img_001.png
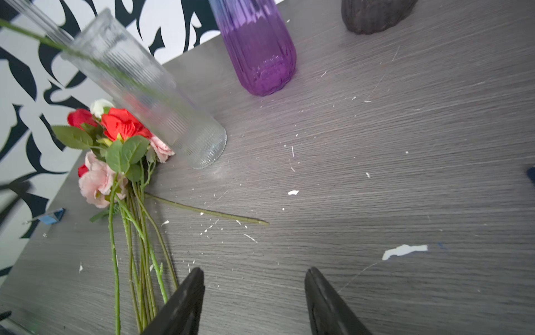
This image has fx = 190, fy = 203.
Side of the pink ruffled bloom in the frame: left.
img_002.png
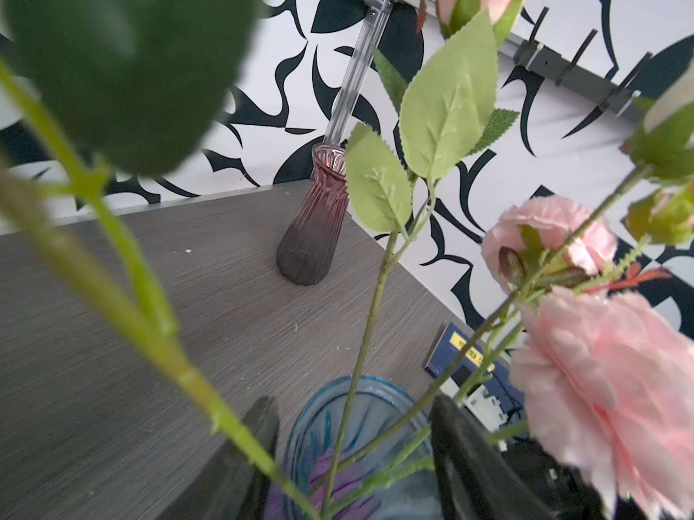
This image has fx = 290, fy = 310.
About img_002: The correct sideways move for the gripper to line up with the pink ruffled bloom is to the right.
